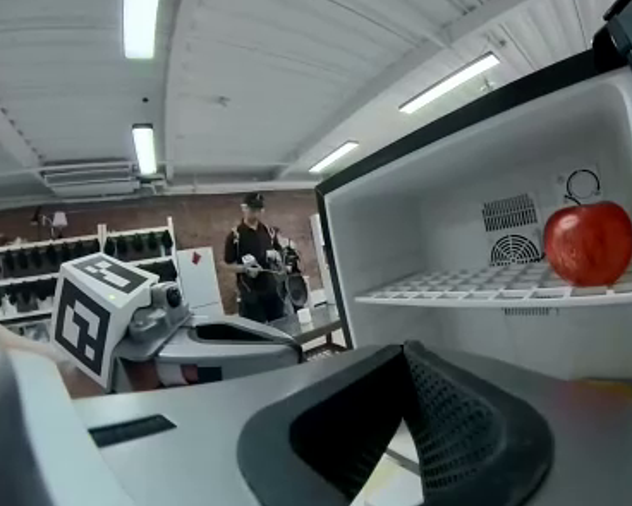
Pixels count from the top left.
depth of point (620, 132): 101 millimetres
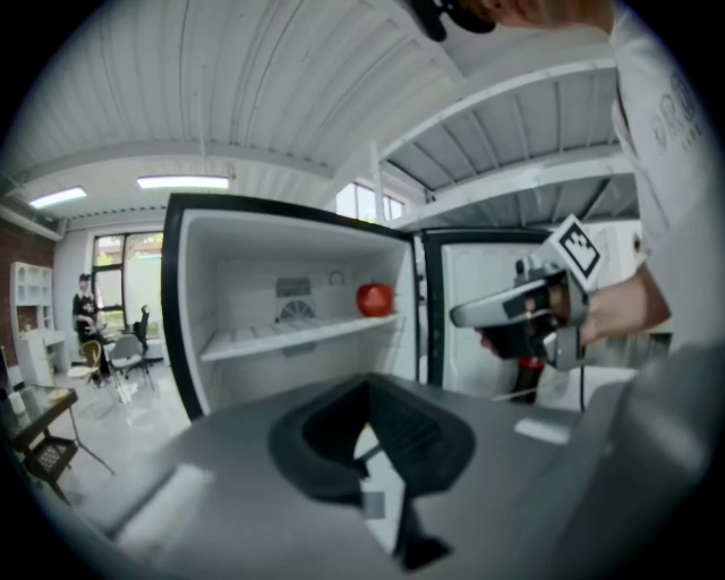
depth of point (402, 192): 4531 millimetres
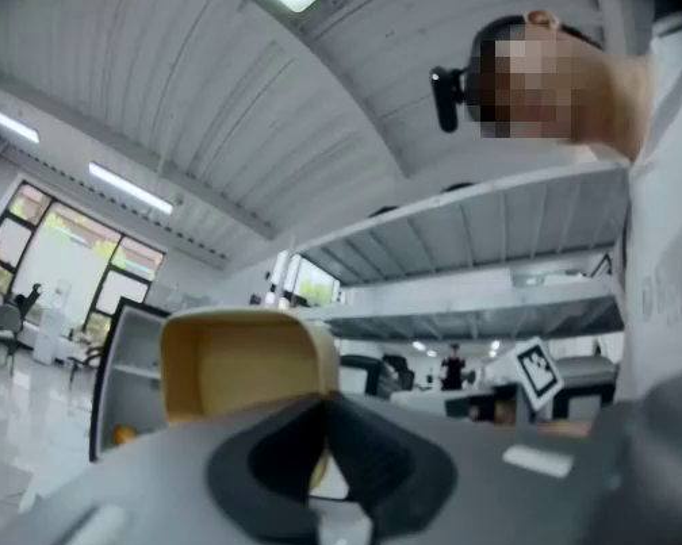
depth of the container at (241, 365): 144 millimetres
